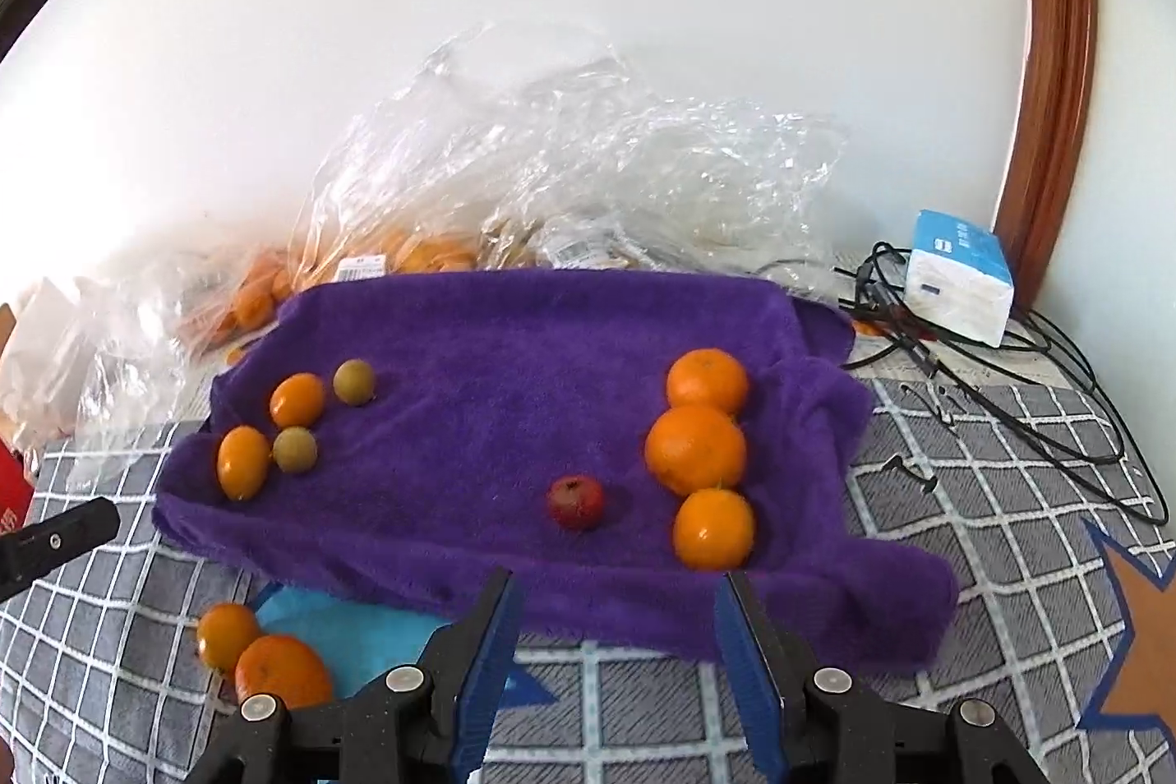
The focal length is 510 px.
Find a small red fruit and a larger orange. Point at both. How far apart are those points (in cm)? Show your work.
Small red fruit: pixel (574, 501), depth ≈ 19.9 cm
Larger orange: pixel (692, 445), depth ≈ 19.7 cm
Difference in the image plane ≈ 5.1 cm
Depth difference = 19.9 − 19.7 = 0.2 cm
Total distance = √(difference in the image plane² + depth difference²) = √(5.1² + 0.2²) = 5.1 cm
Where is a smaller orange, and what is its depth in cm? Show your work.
Position in the image: (715, 519)
Edge pixels: (673, 530), (754, 530)
Size in pixels = 754 − 673 = 81 px
Real size ≈ 3.0 cm
Distance = focal length × real size / size in pixels = 510 × 3.0 / 81 = 18.9 cm
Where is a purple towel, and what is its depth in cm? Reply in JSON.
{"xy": [523, 379], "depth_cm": 27.7}
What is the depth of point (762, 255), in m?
0.353
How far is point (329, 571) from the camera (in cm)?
17.7
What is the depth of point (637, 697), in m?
0.166
